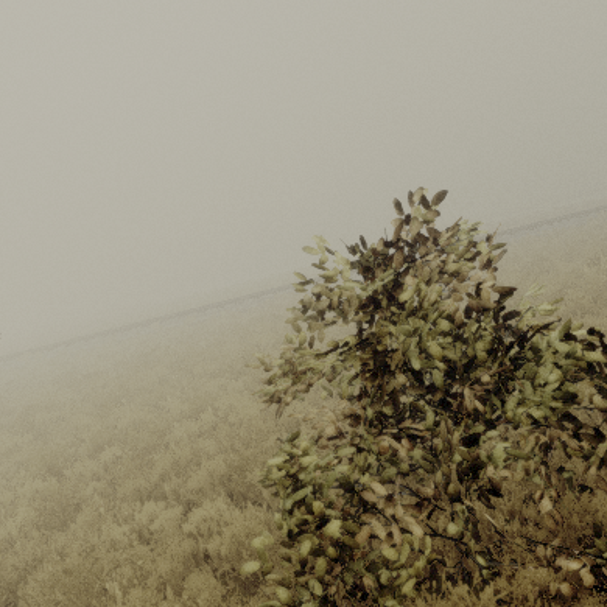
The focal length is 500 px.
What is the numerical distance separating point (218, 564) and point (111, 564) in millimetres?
1052

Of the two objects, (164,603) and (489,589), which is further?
(164,603)

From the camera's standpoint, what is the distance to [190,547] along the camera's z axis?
216 inches

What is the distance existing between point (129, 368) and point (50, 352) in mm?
13666

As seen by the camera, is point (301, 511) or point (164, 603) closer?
point (301, 511)

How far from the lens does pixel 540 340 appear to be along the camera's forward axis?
319 centimetres

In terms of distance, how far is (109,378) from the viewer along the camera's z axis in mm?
15347

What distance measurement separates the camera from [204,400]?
1012 centimetres

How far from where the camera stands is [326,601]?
3182mm

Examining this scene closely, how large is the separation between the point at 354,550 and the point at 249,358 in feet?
31.4

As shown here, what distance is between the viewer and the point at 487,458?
2726mm

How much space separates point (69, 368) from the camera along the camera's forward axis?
20655mm

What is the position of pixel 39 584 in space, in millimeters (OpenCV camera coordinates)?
(-2438, 2594, 4868)

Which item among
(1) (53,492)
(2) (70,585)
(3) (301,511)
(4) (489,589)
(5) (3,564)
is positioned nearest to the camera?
(4) (489,589)

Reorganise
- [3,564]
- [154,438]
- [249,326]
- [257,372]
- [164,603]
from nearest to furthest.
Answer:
[164,603] → [3,564] → [154,438] → [257,372] → [249,326]

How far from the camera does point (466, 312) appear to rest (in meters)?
3.60

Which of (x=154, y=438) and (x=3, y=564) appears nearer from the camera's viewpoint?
(x=3, y=564)

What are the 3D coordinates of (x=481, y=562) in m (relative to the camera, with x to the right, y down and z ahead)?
(1.28, 1.84, 3.62)

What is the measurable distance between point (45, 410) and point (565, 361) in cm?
1293

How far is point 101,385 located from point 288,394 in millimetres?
12523

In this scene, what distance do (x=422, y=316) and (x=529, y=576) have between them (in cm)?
195

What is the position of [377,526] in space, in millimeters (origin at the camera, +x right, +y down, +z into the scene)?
(473, 1407, 3222)

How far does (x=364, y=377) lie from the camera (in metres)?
3.45
